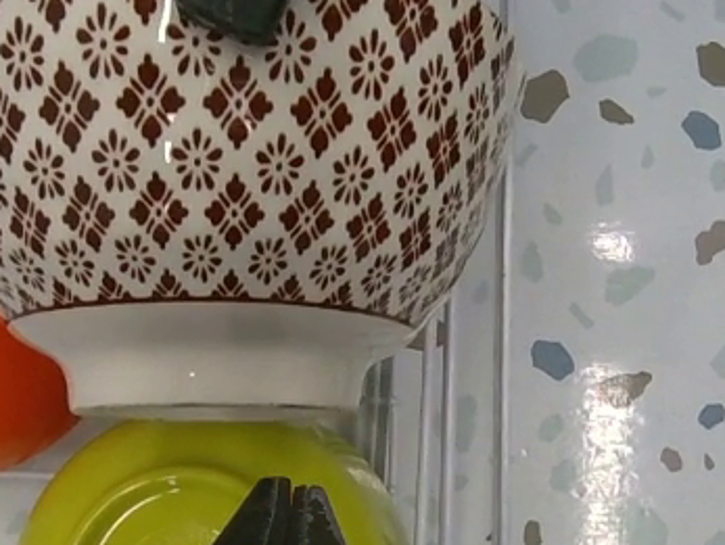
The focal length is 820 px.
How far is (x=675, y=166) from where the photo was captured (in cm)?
29.9

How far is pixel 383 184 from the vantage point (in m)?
0.122

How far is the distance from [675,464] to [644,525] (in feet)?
0.076

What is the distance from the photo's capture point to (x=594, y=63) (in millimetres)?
310

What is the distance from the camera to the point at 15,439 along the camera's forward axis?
0.745 ft

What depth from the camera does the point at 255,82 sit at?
0.112 m

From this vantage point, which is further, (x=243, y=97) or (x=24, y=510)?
(x=24, y=510)

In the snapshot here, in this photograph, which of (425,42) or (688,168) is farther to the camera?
(688,168)

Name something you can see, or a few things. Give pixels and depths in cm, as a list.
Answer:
- lime green bowl [178,525]: 18.4 cm

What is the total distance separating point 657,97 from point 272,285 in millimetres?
230

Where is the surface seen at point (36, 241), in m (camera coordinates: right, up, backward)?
(-0.048, 0.005, -0.120)

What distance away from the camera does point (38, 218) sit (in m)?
0.118

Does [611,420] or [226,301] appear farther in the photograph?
[611,420]

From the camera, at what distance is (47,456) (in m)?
0.273

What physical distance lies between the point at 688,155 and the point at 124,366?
239mm

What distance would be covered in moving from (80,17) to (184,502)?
0.380 feet

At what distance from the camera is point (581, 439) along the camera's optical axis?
275 mm

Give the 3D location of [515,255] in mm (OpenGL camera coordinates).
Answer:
(54, 5, -292)
